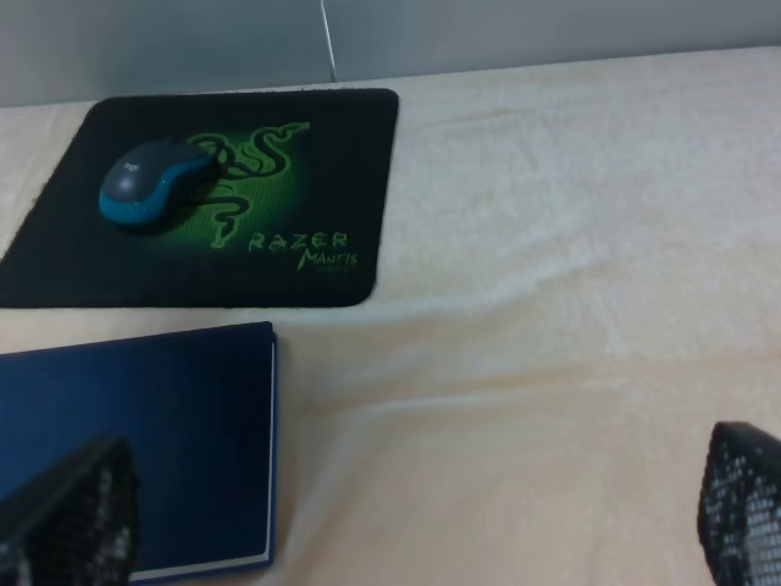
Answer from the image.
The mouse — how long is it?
approx. 92 mm

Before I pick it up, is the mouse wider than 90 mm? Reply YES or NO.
NO

